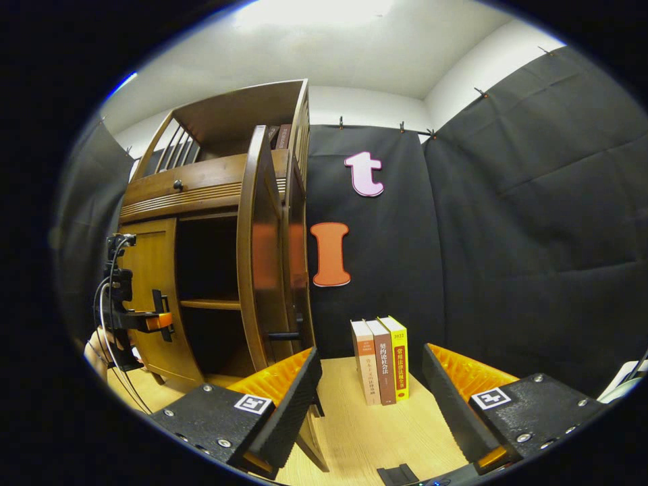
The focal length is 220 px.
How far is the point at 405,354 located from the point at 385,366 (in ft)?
0.219

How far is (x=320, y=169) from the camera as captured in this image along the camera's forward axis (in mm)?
1122

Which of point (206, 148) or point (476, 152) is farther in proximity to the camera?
point (206, 148)

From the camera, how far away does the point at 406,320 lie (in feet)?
3.180

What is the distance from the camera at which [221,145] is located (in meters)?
0.970

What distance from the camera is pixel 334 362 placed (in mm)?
879

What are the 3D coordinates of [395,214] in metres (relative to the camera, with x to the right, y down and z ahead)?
(0.374, -0.174, 1.078)

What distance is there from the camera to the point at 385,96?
1.990 meters

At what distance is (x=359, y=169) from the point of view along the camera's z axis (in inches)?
44.56

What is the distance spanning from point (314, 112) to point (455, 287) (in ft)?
7.244

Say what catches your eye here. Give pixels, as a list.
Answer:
- table [366,432]

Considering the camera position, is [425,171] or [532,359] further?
[425,171]

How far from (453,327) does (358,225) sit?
0.786 m

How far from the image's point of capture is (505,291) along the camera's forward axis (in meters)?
0.614

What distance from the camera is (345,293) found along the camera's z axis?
1010 millimetres

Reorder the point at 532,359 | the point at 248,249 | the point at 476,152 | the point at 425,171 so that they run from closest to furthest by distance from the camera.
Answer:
the point at 248,249, the point at 532,359, the point at 476,152, the point at 425,171

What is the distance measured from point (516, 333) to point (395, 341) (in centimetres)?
56.6

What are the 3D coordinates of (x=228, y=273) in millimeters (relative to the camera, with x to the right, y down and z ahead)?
(-424, 142, 875)
